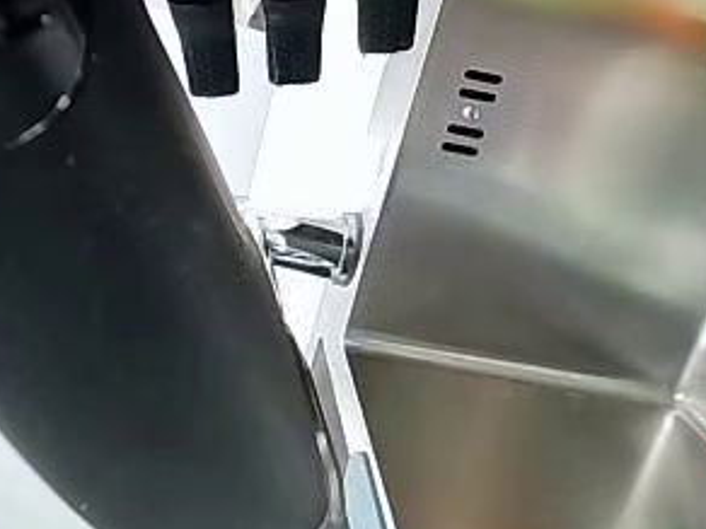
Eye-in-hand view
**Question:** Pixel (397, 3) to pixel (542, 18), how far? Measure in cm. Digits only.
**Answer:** 22.3

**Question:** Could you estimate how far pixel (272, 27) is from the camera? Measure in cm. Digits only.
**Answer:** 17.1

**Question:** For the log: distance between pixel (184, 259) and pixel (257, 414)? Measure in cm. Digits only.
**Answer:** 2.4

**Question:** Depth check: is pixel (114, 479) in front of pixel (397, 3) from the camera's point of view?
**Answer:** Yes

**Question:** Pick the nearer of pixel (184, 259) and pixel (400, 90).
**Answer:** pixel (184, 259)

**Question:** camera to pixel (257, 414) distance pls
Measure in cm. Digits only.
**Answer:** 8.2

